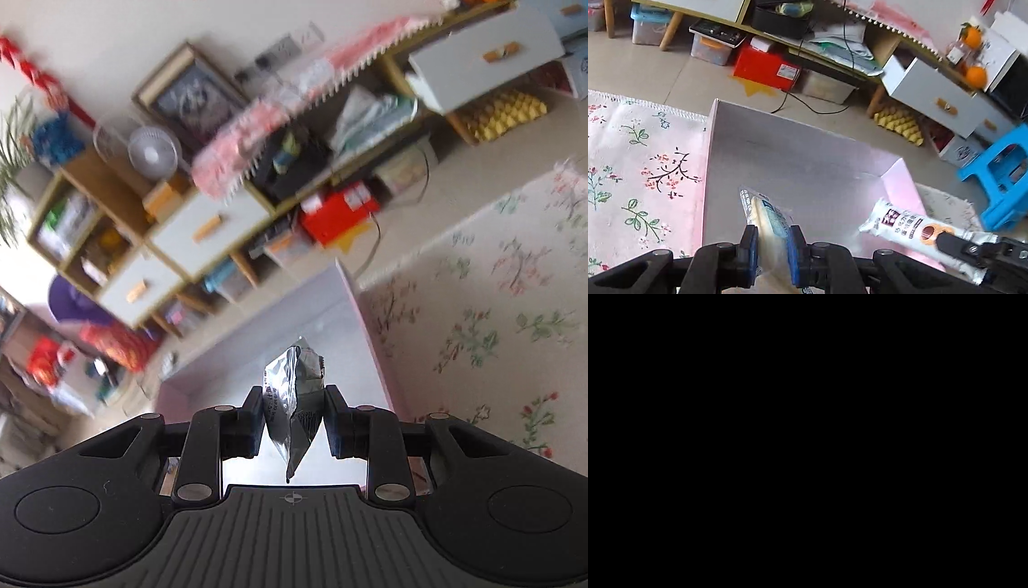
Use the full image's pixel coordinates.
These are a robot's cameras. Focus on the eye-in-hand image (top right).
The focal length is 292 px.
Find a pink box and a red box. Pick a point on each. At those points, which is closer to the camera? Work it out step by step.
Pink box: at (896, 188), depth ≈ 35.1 cm
Red box: at (767, 67), depth ≈ 99.3 cm
Comparison: 35.1 < 99.3
Closer: pink box
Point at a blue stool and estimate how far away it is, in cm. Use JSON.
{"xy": [1009, 173], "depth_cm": 123.1}
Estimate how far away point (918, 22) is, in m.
1.082
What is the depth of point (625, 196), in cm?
22.0
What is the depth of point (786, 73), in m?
1.015
